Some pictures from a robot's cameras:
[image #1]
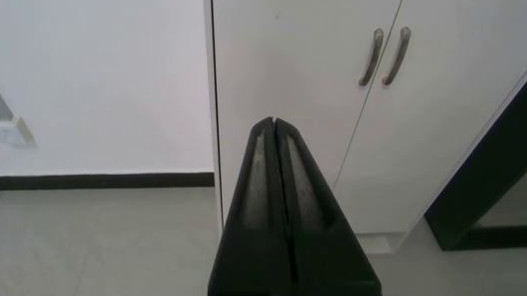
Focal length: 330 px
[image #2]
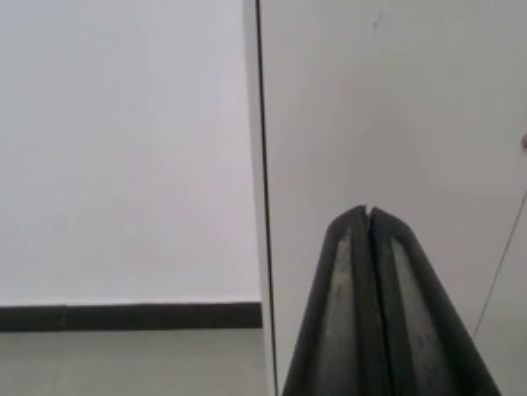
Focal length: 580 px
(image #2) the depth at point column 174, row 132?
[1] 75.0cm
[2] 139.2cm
1
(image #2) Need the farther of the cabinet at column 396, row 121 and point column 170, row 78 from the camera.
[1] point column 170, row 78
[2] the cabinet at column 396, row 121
1
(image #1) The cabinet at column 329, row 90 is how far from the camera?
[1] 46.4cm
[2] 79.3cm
1
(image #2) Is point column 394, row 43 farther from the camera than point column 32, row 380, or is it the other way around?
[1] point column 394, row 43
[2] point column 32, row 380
2
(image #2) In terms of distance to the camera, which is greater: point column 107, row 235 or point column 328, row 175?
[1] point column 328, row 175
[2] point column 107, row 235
2
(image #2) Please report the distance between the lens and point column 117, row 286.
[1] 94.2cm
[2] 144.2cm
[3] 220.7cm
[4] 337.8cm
1
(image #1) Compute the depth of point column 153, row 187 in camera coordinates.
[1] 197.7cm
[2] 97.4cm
2
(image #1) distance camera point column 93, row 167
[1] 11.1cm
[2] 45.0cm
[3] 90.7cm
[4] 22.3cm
3
